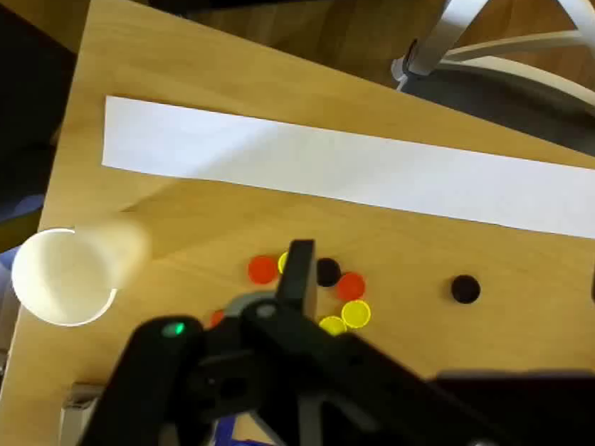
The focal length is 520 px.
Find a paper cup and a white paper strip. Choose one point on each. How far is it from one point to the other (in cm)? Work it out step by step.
Paper cup: at (77, 263), depth ≈ 51.8 cm
White paper strip: at (166, 141), depth ≈ 55.0 cm
Gap in the image plane ≈ 14.6 cm
Depth gap = 55.0 - 51.8 = 3.2 cm
Distance = √(gap in the image plane² + depth gap²) = √(14.6² + 3.2²) = 14.9 cm
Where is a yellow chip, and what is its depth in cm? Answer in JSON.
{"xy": [355, 311], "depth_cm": 58.6}
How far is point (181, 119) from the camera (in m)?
0.546
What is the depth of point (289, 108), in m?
0.546
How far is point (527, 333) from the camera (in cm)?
59.7
